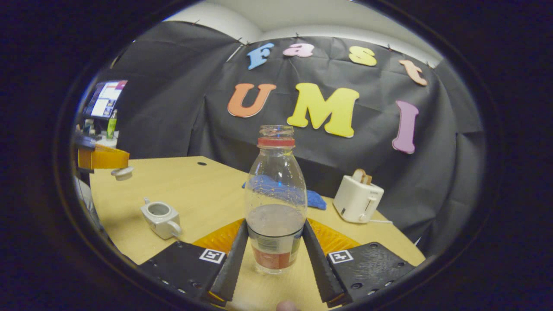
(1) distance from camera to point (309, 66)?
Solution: It's 75.7 cm away.
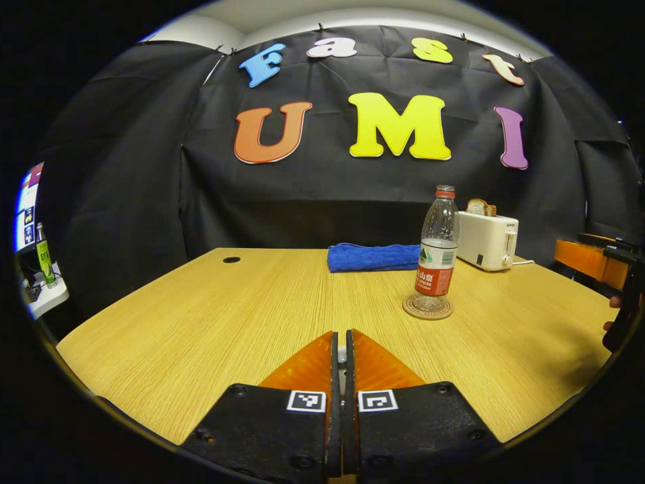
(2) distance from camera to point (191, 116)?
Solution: It's 69.4 cm away.
